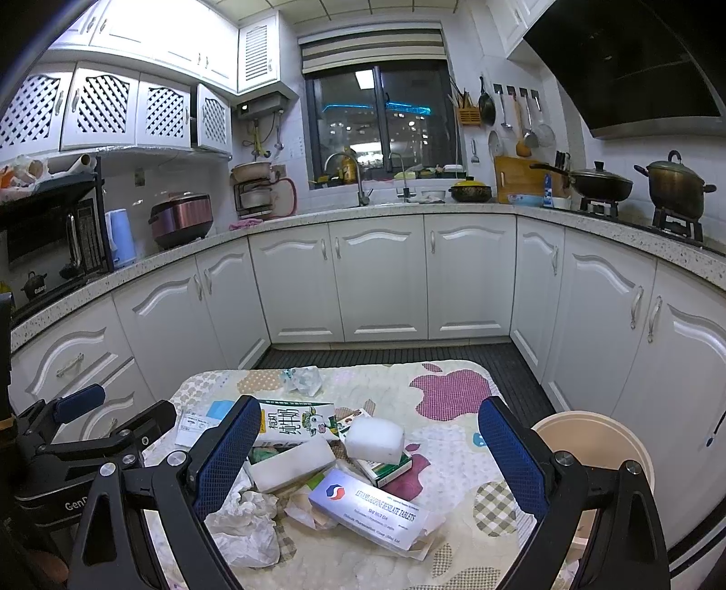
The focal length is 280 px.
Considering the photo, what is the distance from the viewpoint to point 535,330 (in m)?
1.087

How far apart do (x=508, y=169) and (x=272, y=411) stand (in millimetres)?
1618

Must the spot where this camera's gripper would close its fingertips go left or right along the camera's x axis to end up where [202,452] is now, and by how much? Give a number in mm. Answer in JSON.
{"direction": "left", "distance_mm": 53}

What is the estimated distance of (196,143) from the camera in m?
1.038

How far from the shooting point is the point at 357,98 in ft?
5.132

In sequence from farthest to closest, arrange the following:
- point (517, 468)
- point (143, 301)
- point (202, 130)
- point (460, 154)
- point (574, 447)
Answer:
point (460, 154) > point (202, 130) > point (143, 301) > point (574, 447) > point (517, 468)

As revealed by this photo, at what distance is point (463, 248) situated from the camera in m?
1.267

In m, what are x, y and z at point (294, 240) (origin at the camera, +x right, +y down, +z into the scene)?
(-0.361, -0.421, 1.356)

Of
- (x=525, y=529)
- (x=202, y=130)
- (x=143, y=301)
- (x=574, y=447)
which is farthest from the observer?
(x=202, y=130)

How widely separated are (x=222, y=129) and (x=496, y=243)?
65.90 inches

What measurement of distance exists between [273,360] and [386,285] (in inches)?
30.13

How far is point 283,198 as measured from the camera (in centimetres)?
178.2

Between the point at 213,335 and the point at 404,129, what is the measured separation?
178.3 cm

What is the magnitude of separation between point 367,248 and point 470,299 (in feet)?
1.929

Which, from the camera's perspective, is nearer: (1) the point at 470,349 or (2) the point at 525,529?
(2) the point at 525,529

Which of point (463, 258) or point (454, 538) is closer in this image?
point (454, 538)

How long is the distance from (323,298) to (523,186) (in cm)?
129.4

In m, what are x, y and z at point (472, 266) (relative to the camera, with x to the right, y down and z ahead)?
(0.532, -0.280, 1.299)

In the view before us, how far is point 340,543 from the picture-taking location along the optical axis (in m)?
0.210

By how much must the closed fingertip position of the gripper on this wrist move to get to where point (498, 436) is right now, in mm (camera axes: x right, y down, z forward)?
(49, 6, -39)

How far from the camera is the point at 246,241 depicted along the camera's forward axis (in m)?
1.362

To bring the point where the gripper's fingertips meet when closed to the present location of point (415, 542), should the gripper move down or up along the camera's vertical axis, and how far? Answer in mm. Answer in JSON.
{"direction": "down", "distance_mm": 154}

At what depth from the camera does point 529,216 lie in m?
1.016

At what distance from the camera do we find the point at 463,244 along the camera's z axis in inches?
49.62

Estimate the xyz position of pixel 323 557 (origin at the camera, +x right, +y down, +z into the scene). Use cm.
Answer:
(-4.0, 22.4, 19.6)

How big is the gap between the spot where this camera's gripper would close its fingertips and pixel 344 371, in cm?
36.6

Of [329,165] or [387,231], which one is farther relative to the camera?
[329,165]
